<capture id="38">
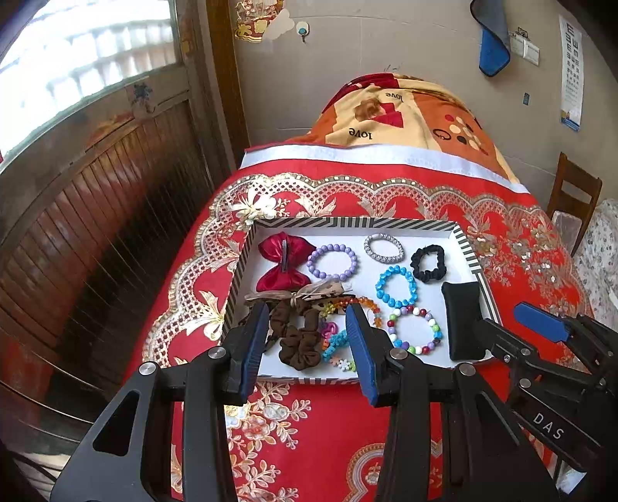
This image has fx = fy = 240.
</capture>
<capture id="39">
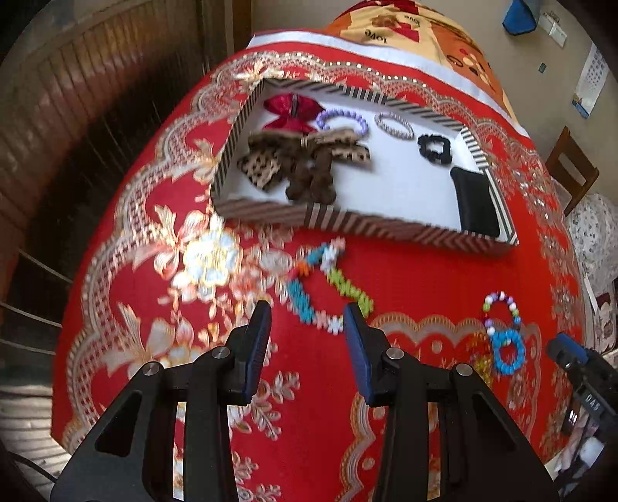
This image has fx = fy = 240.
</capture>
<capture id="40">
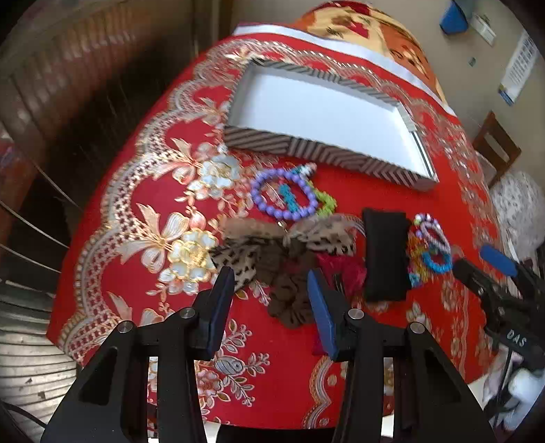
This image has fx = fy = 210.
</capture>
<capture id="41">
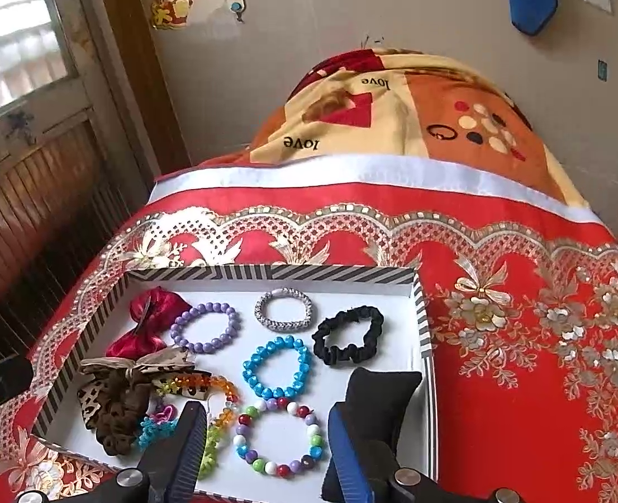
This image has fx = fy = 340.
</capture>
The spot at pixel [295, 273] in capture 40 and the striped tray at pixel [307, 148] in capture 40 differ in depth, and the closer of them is the spot at pixel [295, 273] in capture 40.
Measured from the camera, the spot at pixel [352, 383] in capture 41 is 23.9cm away.
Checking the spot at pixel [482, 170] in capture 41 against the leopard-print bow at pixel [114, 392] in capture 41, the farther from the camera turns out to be the spot at pixel [482, 170] in capture 41.
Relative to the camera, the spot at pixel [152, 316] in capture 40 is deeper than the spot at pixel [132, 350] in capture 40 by 11.1cm.
